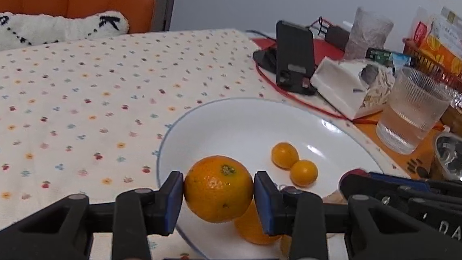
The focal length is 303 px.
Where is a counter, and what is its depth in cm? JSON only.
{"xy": [21, 120], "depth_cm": 25.7}
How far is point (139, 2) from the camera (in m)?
0.612
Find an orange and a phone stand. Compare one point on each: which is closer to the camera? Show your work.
Orange: at (217, 189), depth: about 14.0 cm
Phone stand: at (294, 59), depth: about 43.4 cm
Comparison: 14.0 < 43.4
Closer to the camera: orange
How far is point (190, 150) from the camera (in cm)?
24.8
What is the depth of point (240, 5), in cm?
128.2
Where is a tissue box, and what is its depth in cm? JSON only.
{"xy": [349, 87], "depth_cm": 37.6}
